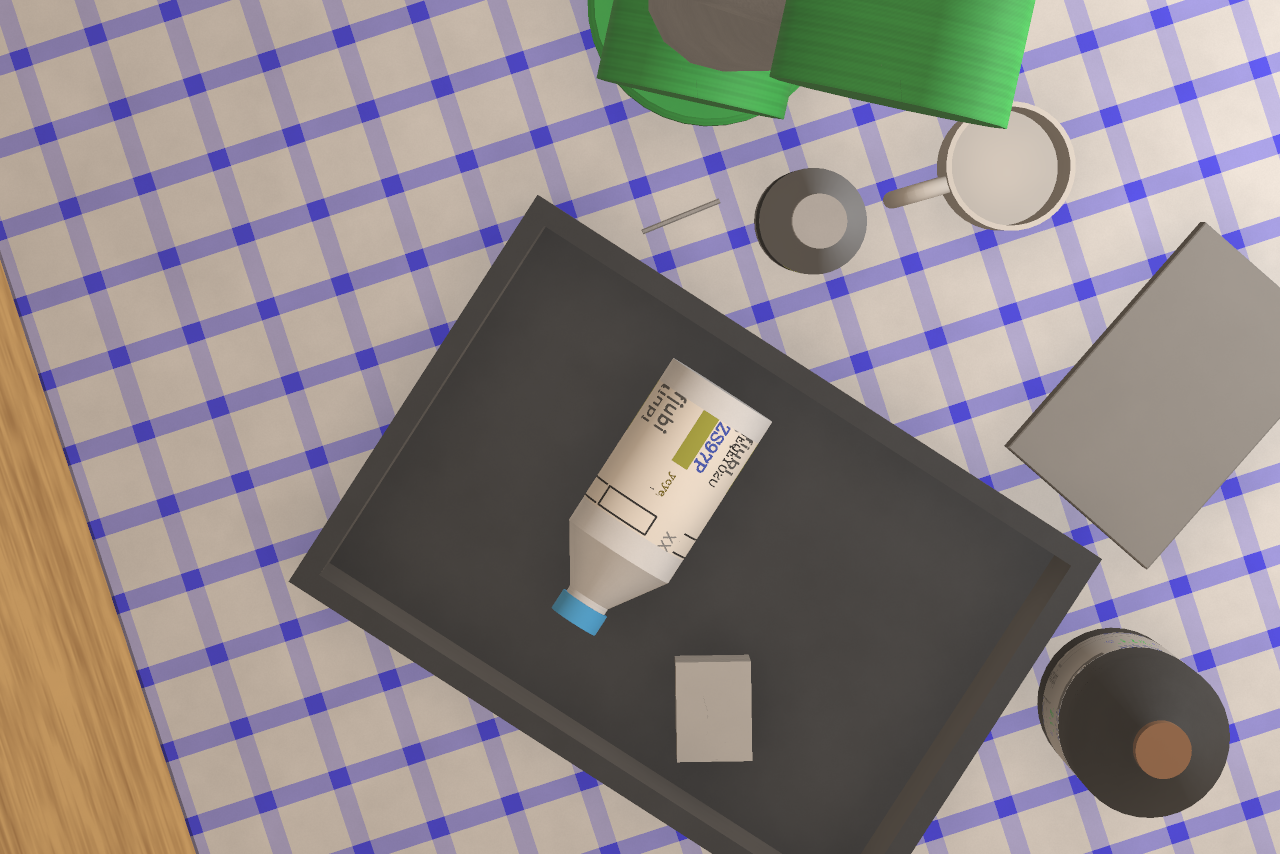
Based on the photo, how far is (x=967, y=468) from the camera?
3339mm

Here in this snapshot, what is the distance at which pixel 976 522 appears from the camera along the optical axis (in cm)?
333.7

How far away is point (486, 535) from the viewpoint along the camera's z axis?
131.32 inches

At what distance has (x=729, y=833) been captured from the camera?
3.26 m

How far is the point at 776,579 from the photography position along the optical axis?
10.949ft

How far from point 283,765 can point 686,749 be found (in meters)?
0.24

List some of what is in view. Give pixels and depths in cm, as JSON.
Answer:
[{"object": "block", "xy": [713, 708], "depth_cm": 328.8}]

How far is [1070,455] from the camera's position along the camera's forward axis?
3.31m

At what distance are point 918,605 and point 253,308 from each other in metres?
0.43

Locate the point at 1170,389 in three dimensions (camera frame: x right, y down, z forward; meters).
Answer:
(0.308, -0.022, 3.306)

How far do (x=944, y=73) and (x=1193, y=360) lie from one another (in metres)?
0.84

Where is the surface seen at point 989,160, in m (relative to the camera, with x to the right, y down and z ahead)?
(0.204, -0.156, 3.328)

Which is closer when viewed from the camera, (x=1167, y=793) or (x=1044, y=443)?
(x=1167, y=793)

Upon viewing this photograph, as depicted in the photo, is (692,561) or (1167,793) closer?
(1167,793)

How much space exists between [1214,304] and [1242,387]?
0.05m

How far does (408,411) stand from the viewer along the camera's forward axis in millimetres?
3216

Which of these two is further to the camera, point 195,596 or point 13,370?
point 13,370

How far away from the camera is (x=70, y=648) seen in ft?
13.72
